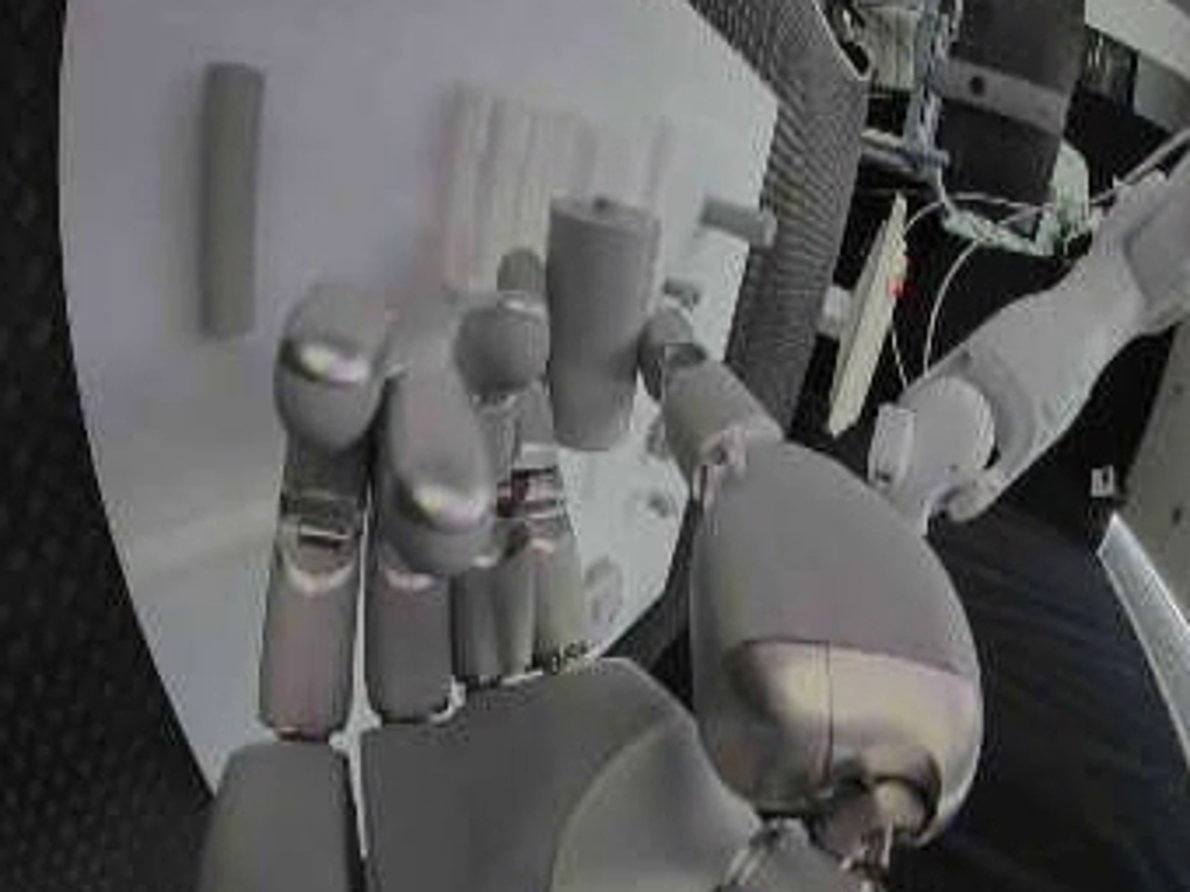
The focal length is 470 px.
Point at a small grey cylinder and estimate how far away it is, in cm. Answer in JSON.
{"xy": [232, 96], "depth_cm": 7.6}
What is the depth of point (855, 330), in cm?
114.5
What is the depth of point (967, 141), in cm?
90.2
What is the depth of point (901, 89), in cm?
151.3
